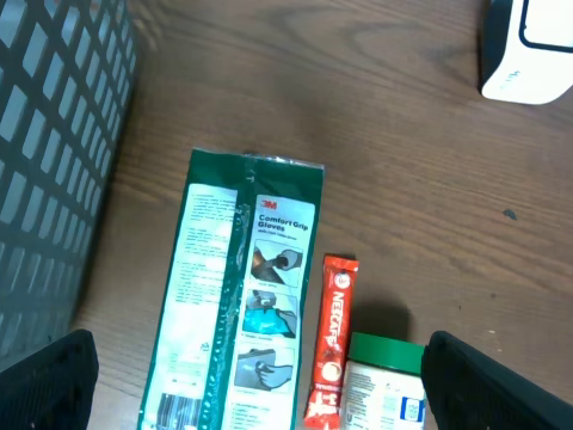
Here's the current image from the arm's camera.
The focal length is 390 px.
<question>Identify whether the long green glove package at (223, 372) is left or right of the gripper in the image.</question>
<answer>left</answer>
<question>Please say if the red packet is on the left or right of the tool.</question>
<answer>right</answer>
<question>How far does the long green glove package lie from the point of view of this shot? (in millimetres) Just the number.</question>
<answer>343</answer>
<question>How far forward, along the gripper's axis, is the red packet from the tips of the jaws? (in millimetres) Just the number.</question>
<answer>248</answer>
